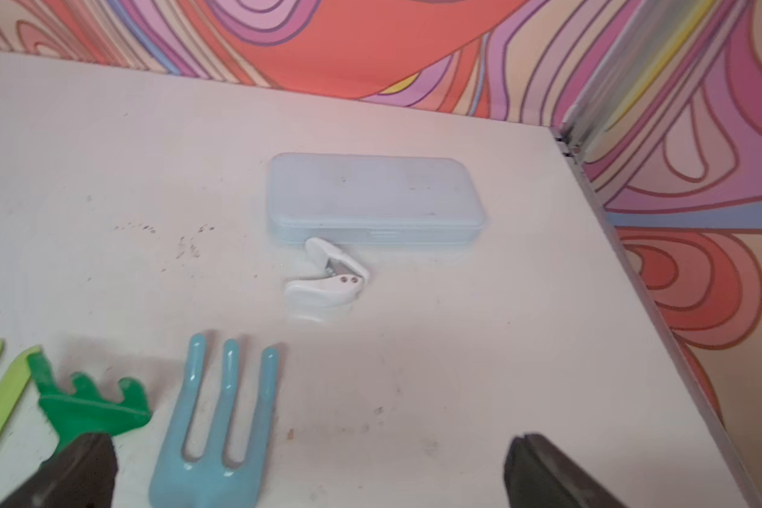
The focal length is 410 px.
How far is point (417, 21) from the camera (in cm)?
49.0
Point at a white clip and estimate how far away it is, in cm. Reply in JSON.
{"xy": [324, 283], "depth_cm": 31.9}
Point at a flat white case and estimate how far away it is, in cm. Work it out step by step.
Pixel: (376, 198)
Opposite edges: (266, 199), (480, 200)
Size in the image = √((480 - 266)² + (200 - 199)²) = 214 px
Real size ≈ 20.5 cm
Distance = focal length × real size / size in the image = 410 × 20.5 / 214 = 39.3 cm
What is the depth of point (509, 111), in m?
0.562
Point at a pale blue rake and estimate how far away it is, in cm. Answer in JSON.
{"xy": [213, 448], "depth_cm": 25.1}
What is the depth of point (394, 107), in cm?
52.2
